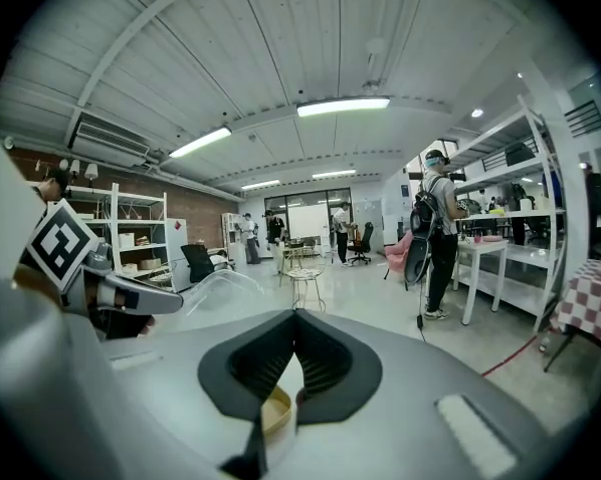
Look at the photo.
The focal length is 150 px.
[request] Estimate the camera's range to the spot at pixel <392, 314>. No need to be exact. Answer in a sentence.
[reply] The range from the camera to the spot at pixel <392, 314> is 1.5 m.
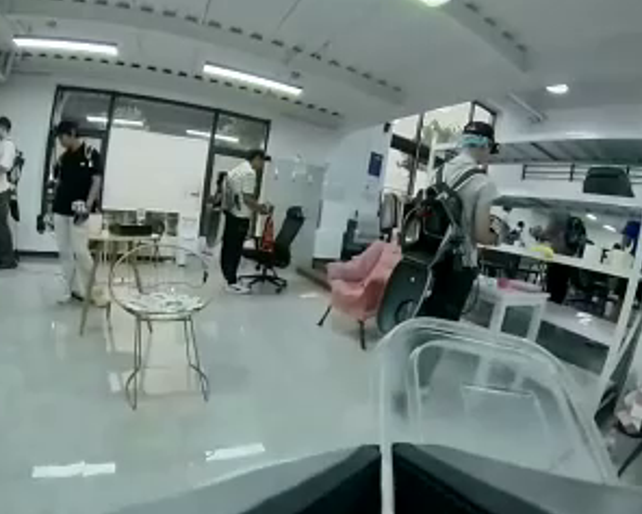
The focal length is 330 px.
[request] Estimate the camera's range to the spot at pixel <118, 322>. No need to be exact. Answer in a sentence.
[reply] The range from the camera to the spot at pixel <118, 322> is 2.5 m.
